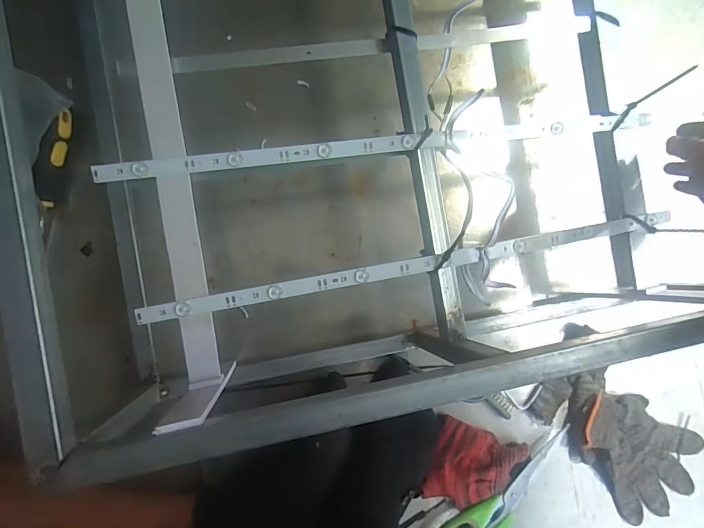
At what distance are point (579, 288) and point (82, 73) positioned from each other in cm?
61.2

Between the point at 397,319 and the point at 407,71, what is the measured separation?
0.27 m

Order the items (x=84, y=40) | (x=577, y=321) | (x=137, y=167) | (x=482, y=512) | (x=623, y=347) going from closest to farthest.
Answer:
1. (x=623, y=347)
2. (x=137, y=167)
3. (x=84, y=40)
4. (x=482, y=512)
5. (x=577, y=321)

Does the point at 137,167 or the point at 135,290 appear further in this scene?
the point at 135,290

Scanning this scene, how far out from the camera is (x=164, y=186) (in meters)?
0.34

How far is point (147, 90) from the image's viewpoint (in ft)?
1.12

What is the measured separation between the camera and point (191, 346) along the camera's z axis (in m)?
0.35

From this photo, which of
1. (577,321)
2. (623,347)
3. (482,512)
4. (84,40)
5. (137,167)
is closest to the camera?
(623,347)

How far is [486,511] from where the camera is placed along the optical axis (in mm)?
475

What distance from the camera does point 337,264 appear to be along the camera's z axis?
478 millimetres

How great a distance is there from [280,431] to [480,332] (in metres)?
0.31

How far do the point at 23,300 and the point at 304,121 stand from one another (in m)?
0.33

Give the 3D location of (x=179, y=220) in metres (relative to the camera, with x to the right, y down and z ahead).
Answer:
(-0.145, -0.037, 0.346)

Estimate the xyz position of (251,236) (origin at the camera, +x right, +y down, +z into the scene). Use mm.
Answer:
(-113, -31, 461)

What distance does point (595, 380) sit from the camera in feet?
1.66

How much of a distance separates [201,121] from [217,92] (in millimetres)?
35

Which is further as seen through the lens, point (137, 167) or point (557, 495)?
point (557, 495)

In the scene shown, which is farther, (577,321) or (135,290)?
(577,321)

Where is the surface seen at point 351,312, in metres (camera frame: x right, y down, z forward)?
(-0.001, 0.058, 0.487)

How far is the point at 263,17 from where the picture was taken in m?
0.47

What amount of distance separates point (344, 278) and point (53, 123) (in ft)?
1.03

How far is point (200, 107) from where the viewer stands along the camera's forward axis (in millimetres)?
435

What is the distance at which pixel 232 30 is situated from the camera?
0.46 m
